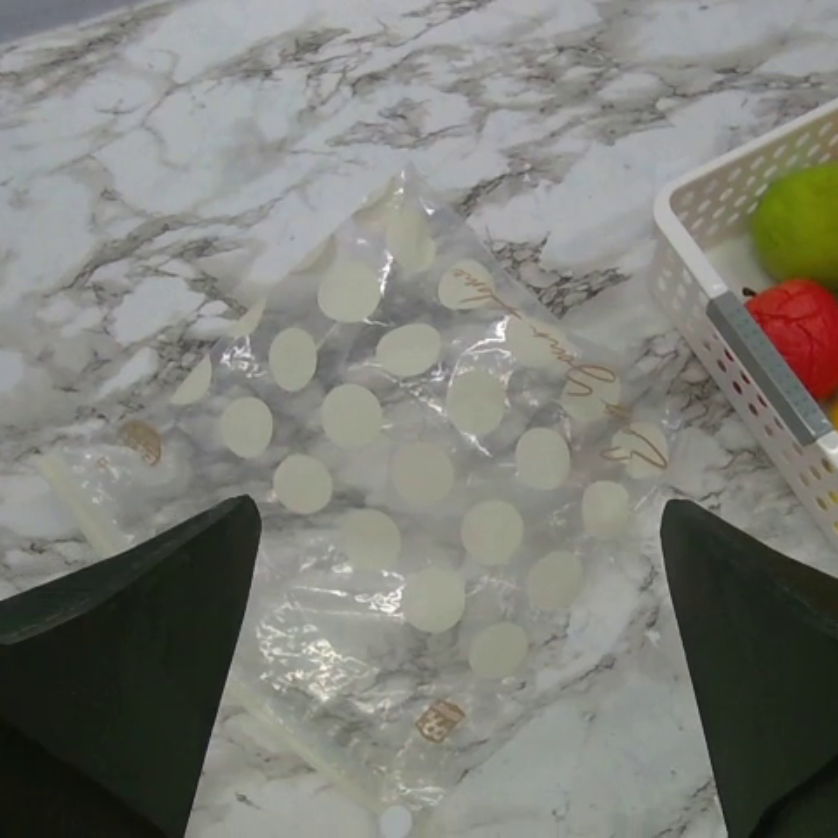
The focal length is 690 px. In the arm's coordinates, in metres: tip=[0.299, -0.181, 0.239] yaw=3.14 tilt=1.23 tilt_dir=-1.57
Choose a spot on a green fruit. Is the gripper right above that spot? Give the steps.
Green fruit: at (823, 222)
Spot straight below the gripper: (480, 604)
Offset right in the image ≈ 0.179 m
Offset up in the image ≈ 0.187 m
Image right, in the arm's axes = (cos(yaw), sin(yaw)) = (cos(3.14), sin(3.14)) = (-1.000, 0.002)
Image up, in the arm's axes = (-sin(yaw), cos(yaw)) = (-0.002, -1.000)
Move = offset right × image right + offset up × image up = 0.179 × (-1.000, 0.002) + 0.187 × (-0.002, -1.000) = (-0.179, -0.187) m
New position = tip + move = (0.299, -0.181) + (-0.179, -0.187) = (0.120, -0.368) m
Length of the move = √((-0.179)² + (-0.187)²) = 0.259 m
Lined up (within 0.02 m)? 0.259 ≥ 0.02, so no
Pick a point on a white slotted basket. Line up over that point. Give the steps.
White slotted basket: at (706, 266)
Spot straight below the gripper: (480, 604)
Offset right in the image ≈ 0.110 m
Offset up in the image ≈ 0.151 m
Image right, in the arm's axes = (cos(yaw), sin(yaw)) = (cos(3.14), sin(3.14)) = (-1.000, 0.002)
Image up, in the arm's axes = (-sin(yaw), cos(yaw)) = (-0.002, -1.000)
Move = offset right × image right + offset up × image up = 0.110 × (-1.000, 0.002) + 0.151 × (-0.002, -1.000) = (-0.110, -0.151) m
New position = tip + move = (0.299, -0.181) + (-0.110, -0.151) = (0.189, -0.332) m
Length of the move = √((-0.110)² + (-0.151)²) = 0.187 m
Lined up to begin with (within 0.02 m)? 0.187 ≥ 0.02, so no
